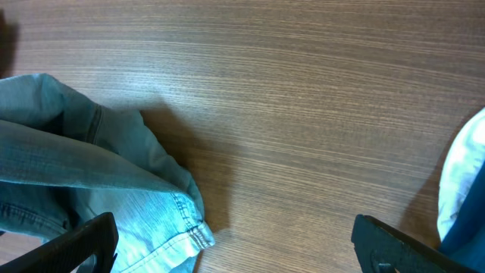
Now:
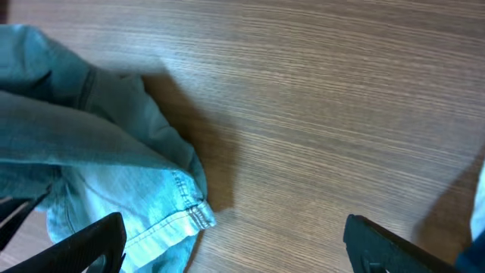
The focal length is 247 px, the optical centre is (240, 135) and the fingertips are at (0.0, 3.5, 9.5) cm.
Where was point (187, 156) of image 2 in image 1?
[185, 181]
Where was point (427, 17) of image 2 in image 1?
[381, 53]
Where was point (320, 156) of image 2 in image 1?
[304, 175]
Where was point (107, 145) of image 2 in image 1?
[112, 170]
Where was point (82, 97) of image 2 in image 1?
[90, 133]
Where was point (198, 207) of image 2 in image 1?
[198, 228]
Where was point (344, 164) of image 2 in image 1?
[326, 181]
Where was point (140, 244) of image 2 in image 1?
[145, 267]
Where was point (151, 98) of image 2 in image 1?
[149, 130]
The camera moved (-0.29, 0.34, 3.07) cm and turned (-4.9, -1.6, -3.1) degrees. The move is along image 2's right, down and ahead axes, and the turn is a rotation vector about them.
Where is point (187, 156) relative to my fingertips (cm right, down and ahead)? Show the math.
In image 1: (185, 181)
Lens distortion: small
Corrected for the turn = (185, 181) rotated by (4.9, 1.6, 3.1) degrees = (191, 156)
Shift in x = 191 − 187 = 4 px, too small to triangulate
Depth ≈ 27.0 cm
Right of the camera = (x − centre x) × depth / focal length = (187 − 240) × 27.0 / 247 = -5.8 cm
Down from the camera = (y − centre y) × depth / focal length = (156 − 135) × 27.0 / 247 = 2.3 cm
From the fingertips = (right, down, depth) − fingertips = (-5.8, 2.3, 27.0) − (0.0, 3.5, 9.5) = (-5.8, -1.2, 17.5) cm
If I closed now, would that point be between the fingertips? no
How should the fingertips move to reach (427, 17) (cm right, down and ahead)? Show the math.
In image 1: (381, 53)
Lens distortion: small
Corrected for the turn = (381, 53) rotated by (4.9, 1.6, 3.1) degrees = (400, 36)
Shift in x = 400 − 427 = -27 px
Pixels from centre = 400 − 240 = 160 px
Depth = (focal length × move right − pixels from centre × move ahead) / shift = (247 × (-0.29) − 160 × 3.07) / (-27) = (-71.63 − 491.2) / (-27) = -562.83 / (-27) = 20.8 cm
Right of the camera ≈ 16.0 cm
Down from the camera ≈ -10.1 cm
From the fingertips = (right, down, depth) − fingertips = (16.0, -10.1, 20.8) − (0.0, 3.5, 9.5) = (16.0, -13.6, 11.3) cm
If I closed now, would that point be between the fingertips? no
